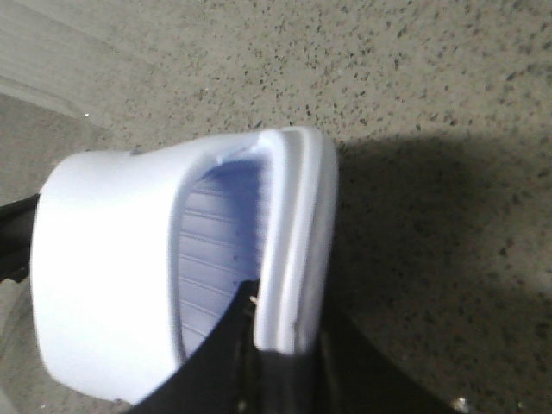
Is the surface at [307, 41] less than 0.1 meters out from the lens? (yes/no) no
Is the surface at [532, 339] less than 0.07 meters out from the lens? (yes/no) no
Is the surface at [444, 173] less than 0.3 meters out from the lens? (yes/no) yes
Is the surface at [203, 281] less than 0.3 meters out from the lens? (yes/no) yes
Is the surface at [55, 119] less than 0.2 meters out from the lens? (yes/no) no
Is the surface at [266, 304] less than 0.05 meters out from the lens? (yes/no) no
